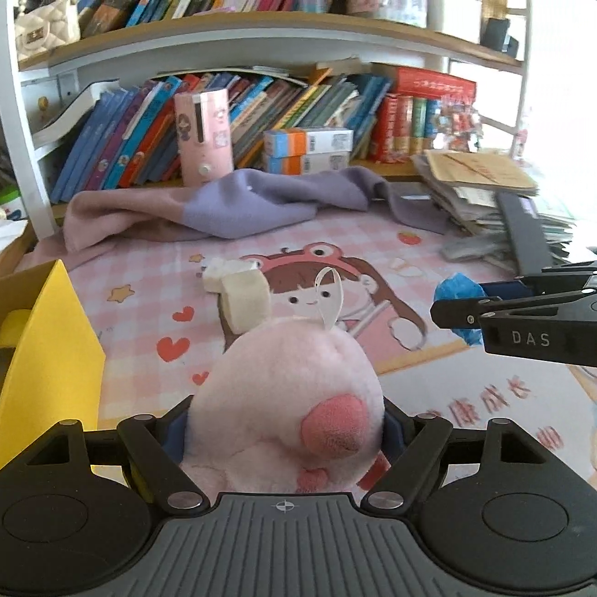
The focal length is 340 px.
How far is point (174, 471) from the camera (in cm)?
6.9
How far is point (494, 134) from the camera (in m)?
0.585
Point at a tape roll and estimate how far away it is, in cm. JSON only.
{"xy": [6, 342], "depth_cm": 21.1}
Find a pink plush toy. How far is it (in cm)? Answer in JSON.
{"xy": [286, 391], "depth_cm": 9.8}
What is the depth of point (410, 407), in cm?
26.6
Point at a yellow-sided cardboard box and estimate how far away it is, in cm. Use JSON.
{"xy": [52, 349], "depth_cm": 19.7}
